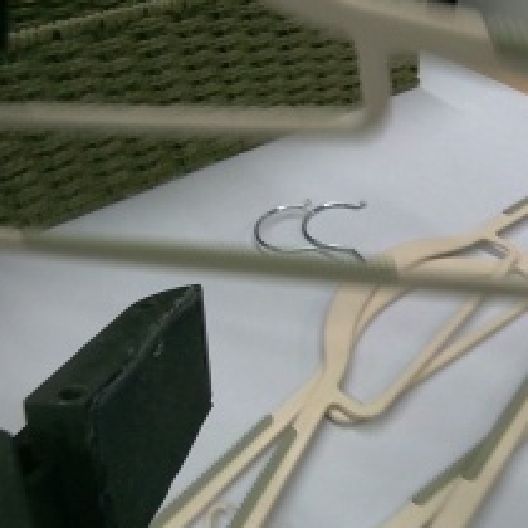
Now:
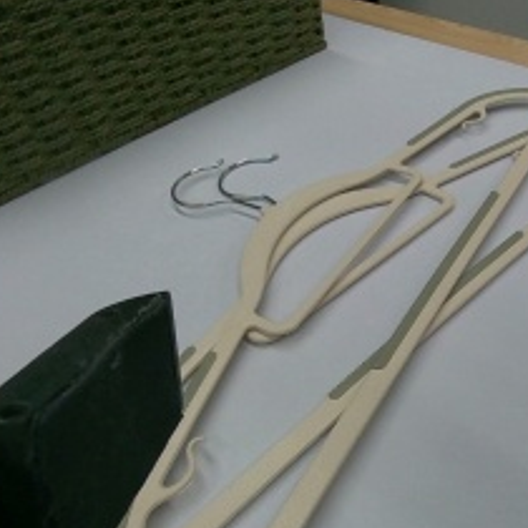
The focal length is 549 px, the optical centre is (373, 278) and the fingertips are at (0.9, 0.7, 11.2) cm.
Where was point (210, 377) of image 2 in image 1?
[289, 458]
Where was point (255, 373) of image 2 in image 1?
[335, 458]
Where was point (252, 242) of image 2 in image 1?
[338, 302]
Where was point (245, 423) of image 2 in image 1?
[323, 518]
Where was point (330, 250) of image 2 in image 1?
[419, 324]
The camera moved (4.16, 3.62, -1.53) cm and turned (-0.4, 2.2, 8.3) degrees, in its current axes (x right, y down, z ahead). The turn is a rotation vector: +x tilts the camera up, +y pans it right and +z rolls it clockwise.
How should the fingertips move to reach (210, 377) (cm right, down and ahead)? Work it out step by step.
Match in image 1: (289, 458)
Lens distortion: small
Without the rotation = (289, 458) rotated by (0.4, -2.2, -8.3) degrees = (294, 467)
Parallax in y = 467 - 377 = 90 px
Pixels from centre = 467 - 278 = 189 px
Depth = (focal length * move down - pixels from centre * move ahead) / parallax = (549 * 3.62 - 189 * (-1.53)) / 90 = (1987.38 - (-289.17)) / 90 = 2276.55 / 90 = 25.3 cm
Right of the camera = (x - centre x) * depth / focal length = (210 - 373) * 25.3 / 549 = -7.5 cm
Down from the camera = (y - centre y) * depth / focal length = (377 - 278) * 25.3 / 549 = 4.6 cm
Offset = (right, down, depth) - fingertips = (-7.5, 4.6, 25.3) - (0.9, 0.7, 11.2) = (-8.4, 3.9, 14.1) cm
Would closing now pinch that exact spot? no
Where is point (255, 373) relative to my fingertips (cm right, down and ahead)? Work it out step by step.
Match in image 1: (335, 458)
Lens distortion: small
Without the rotation = (335, 458) rotated by (0.4, -2.2, -8.3) degrees = (340, 459)
Parallax in y = 459 - 373 = 86 px
Pixels from centre = 459 - 278 = 181 px
Depth = (focal length * move down - pixels from centre * move ahead) / parallax = (549 * 3.62 - 181 * (-1.53)) / 86 = (1987.38 - (-276.93)) / 86 = 2264.31 / 86 = 26.3 cm
Right of the camera = (x - centre x) * depth / focal length = (255 - 373) * 26.3 / 549 = -5.7 cm
Down from the camera = (y - centre y) * depth / focal length = (373 - 278) * 26.3 / 549 = 4.6 cm
Offset = (right, down, depth) - fingertips = (-5.7, 4.6, 26.3) - (0.9, 0.7, 11.2) = (-6.6, 3.9, 15.1) cm
Would closing now pinch that exact spot? no
